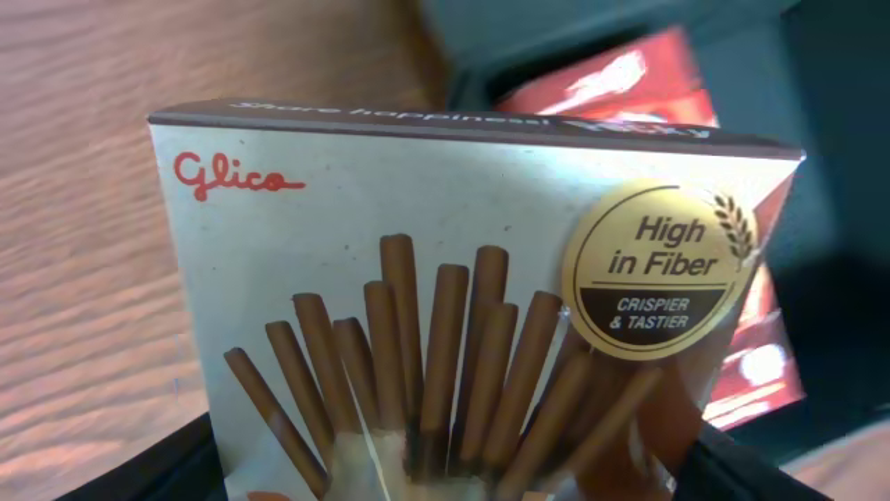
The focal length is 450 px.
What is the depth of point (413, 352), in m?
0.064
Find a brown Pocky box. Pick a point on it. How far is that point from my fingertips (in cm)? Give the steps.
Where the fingertips would meet: pixel (444, 411), depth ≈ 9.5 cm
Brown Pocky box: pixel (467, 273), depth ≈ 6.0 cm
Ahead = object depth - fingertip depth = 6.0 - 9.5 = -3.5 cm
Right of the fingertips ≈ 0.4 cm
Down from the fingertips ≈ -3.1 cm
Total distance = √(ahead² + right² + down²) = √((-3.5)² + 0.4² + (-3.1)²) = 4.7 cm
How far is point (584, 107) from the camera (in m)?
0.152
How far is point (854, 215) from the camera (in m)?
0.241
